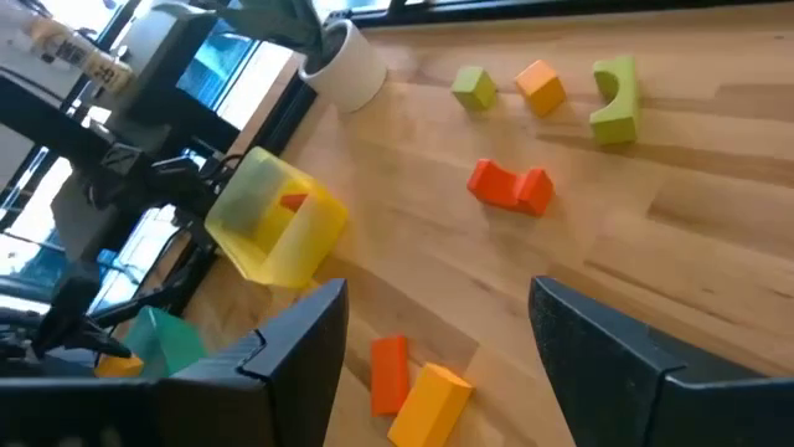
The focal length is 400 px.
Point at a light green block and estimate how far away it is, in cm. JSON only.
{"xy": [615, 119], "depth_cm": 29.2}
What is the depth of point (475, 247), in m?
0.352
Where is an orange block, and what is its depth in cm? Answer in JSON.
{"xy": [390, 348], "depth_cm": 34.3}
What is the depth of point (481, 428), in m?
0.286
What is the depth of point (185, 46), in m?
0.845
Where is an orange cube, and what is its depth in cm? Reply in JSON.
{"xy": [539, 85], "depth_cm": 34.7}
